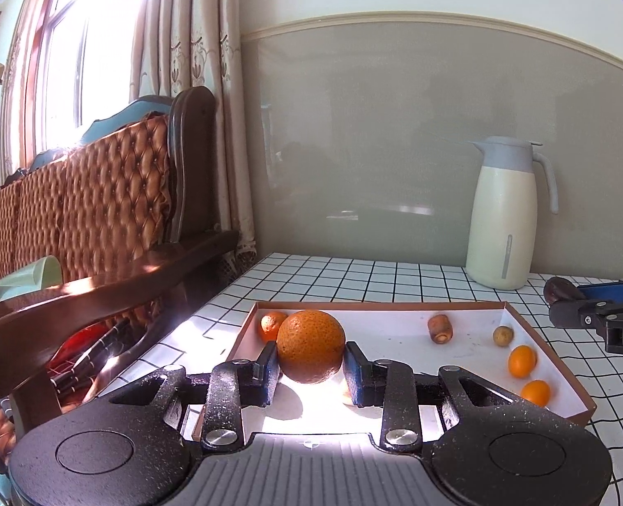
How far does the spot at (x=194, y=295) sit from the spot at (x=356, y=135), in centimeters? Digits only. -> 47.3
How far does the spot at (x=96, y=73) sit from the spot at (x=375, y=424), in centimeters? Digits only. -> 153.3
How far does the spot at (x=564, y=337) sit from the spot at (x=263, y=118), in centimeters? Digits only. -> 73.4
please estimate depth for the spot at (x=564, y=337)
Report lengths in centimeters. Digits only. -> 32.0
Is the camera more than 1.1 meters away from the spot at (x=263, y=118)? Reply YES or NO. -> NO
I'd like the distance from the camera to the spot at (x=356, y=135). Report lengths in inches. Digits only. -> 24.6
